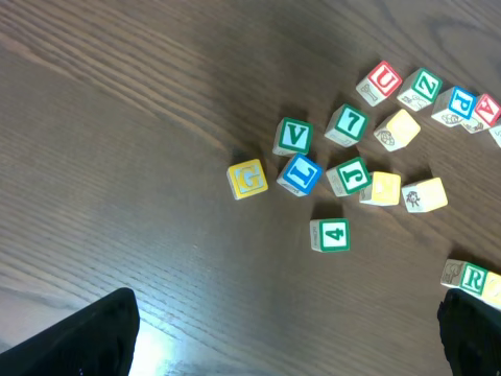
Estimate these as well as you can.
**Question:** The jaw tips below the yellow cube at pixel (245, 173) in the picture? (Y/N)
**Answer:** Y

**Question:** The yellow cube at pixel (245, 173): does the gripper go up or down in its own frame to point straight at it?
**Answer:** Down

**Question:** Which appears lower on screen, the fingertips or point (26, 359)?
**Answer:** Point (26, 359)

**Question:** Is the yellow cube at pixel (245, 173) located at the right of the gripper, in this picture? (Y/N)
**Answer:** N

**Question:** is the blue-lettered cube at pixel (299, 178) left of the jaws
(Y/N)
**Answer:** N

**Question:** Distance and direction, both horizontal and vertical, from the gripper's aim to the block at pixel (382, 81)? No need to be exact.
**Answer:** Right by 4in, up by 1in

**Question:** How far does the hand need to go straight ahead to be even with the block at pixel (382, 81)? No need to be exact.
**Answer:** About 12in

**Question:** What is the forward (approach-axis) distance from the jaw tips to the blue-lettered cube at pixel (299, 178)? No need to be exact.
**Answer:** About 9in

